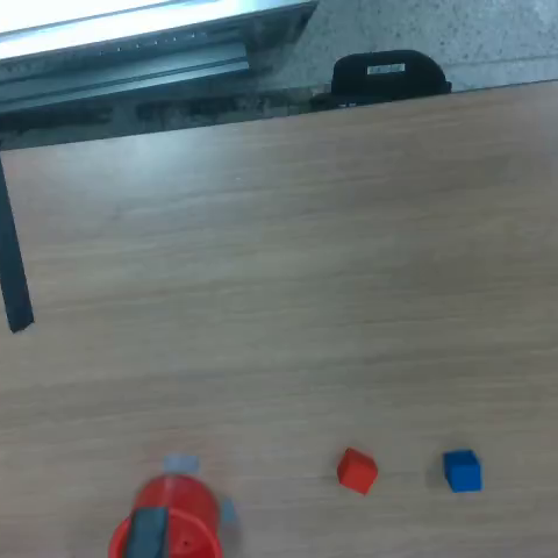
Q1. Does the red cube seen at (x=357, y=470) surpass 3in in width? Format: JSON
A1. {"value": false}

